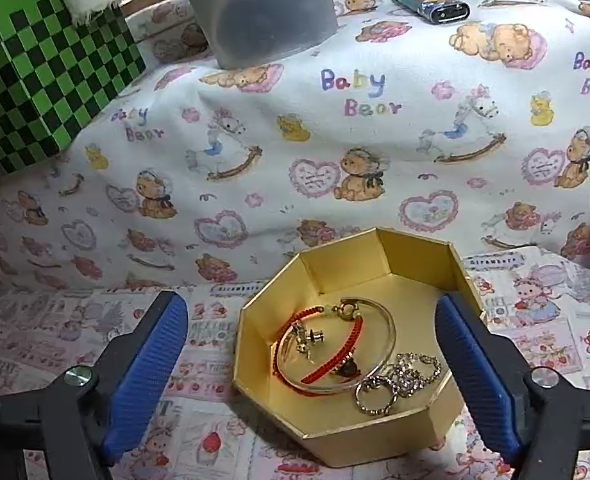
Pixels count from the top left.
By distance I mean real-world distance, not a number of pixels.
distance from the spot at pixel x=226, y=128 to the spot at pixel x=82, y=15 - 13 cm.
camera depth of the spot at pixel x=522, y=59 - 15 cm.
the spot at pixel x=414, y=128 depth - 18 cm.
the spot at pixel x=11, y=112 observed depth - 19 cm.
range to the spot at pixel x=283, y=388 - 21 cm.
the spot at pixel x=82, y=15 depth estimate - 20 cm.
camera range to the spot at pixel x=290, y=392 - 20 cm.
